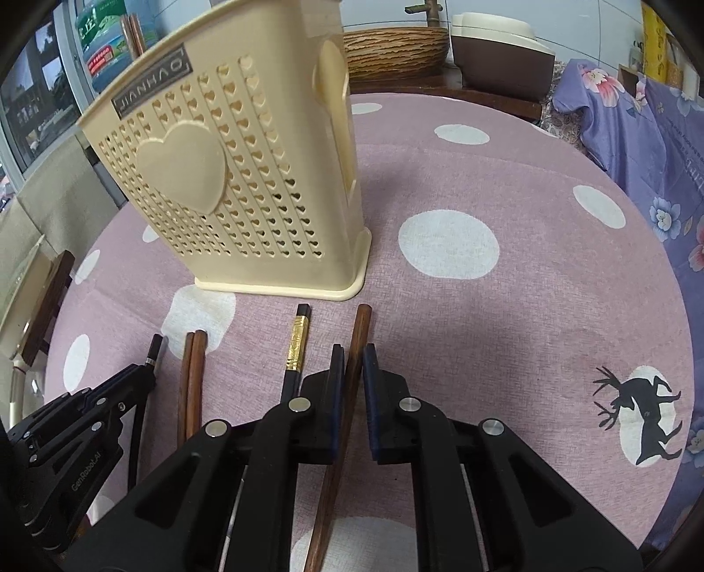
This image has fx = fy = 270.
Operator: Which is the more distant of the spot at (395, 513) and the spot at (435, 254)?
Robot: The spot at (435, 254)
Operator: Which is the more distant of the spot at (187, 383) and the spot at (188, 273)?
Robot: The spot at (188, 273)
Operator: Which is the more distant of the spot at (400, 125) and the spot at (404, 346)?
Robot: The spot at (400, 125)
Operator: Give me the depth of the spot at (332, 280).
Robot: 152 mm
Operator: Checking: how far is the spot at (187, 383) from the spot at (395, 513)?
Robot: 135 mm
